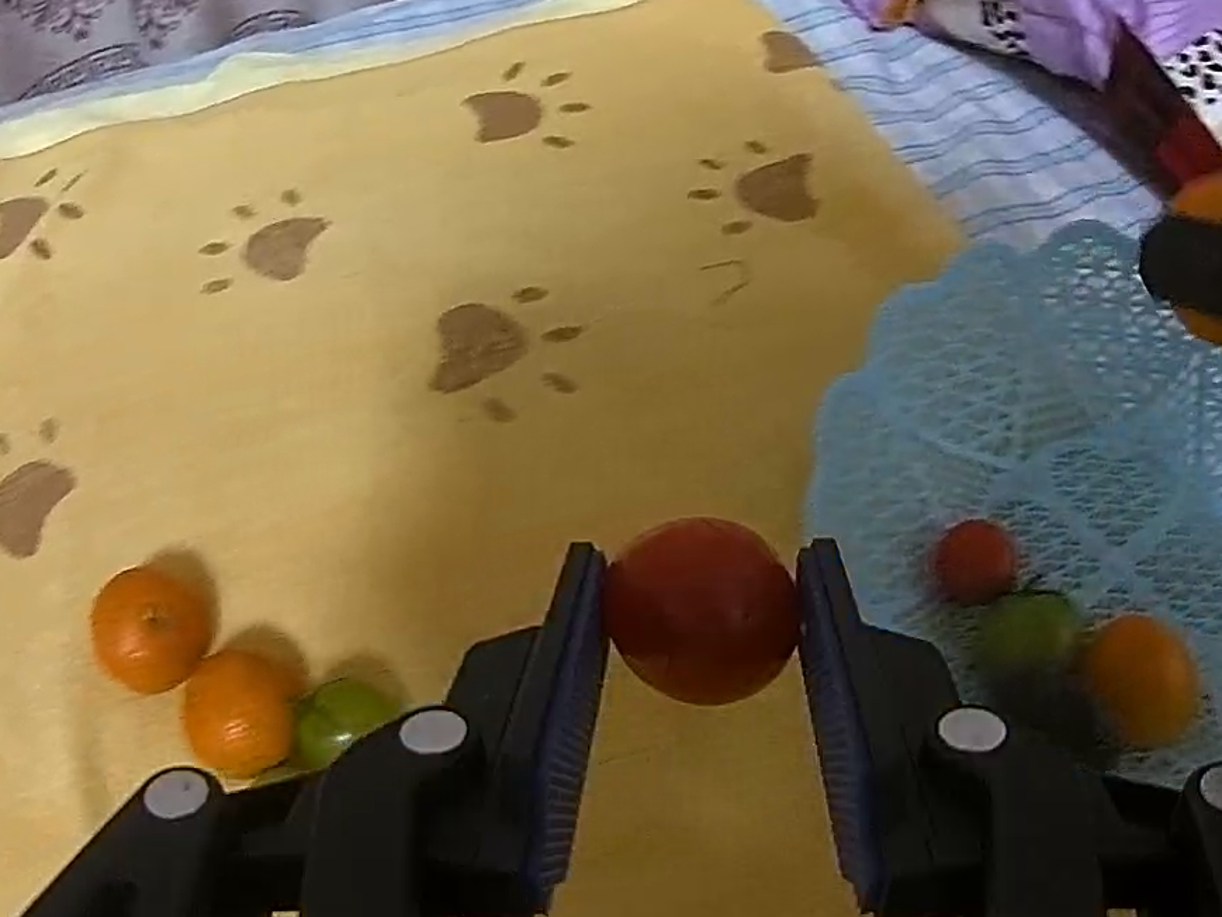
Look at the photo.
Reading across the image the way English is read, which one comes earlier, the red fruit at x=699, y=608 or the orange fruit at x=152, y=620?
the orange fruit
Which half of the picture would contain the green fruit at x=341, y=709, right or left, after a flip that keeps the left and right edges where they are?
left
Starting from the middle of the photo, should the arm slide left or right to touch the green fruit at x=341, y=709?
left
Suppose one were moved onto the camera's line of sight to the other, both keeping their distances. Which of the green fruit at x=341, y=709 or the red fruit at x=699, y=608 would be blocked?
the green fruit
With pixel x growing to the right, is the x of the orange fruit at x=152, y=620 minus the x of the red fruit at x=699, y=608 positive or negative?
negative
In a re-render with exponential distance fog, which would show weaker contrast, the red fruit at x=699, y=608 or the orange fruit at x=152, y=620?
the orange fruit
